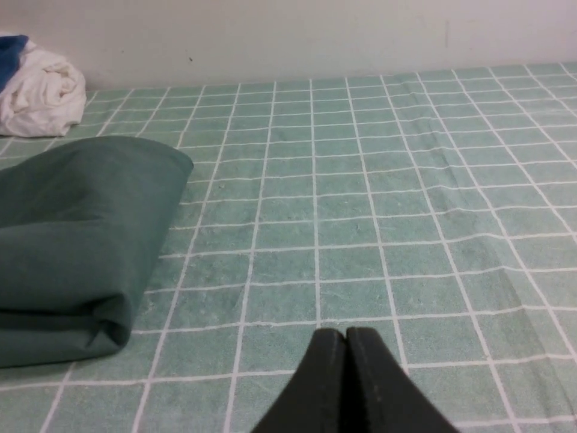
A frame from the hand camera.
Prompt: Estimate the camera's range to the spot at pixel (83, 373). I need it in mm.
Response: ~328 mm

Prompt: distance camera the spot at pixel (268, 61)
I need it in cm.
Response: ~75.5 cm

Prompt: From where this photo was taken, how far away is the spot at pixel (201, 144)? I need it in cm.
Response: ~59.2 cm

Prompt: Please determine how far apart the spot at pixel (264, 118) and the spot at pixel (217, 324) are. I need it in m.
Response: ~0.346 m

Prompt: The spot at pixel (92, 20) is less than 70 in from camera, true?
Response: yes

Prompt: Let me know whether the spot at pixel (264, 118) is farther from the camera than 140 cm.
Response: no

